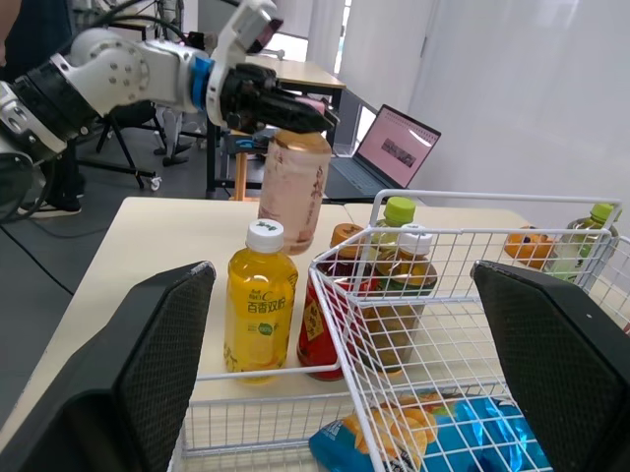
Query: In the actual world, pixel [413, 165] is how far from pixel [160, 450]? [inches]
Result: 41.9
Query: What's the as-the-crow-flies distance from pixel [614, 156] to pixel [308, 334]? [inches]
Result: 28.8
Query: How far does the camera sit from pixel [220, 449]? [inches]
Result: 11.9
